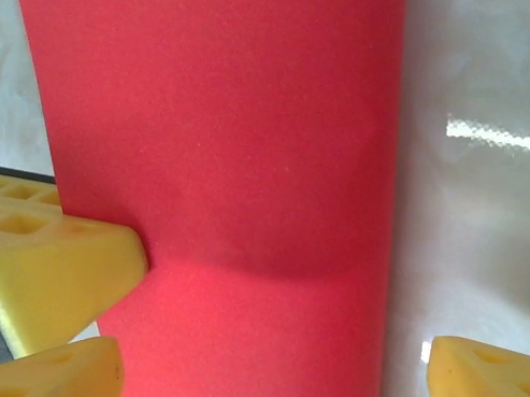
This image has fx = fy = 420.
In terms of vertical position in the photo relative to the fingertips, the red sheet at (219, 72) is further up.
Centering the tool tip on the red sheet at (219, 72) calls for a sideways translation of 0.5 inches to the left.
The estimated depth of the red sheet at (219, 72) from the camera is 3.9 inches.
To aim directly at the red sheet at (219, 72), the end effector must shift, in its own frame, up.
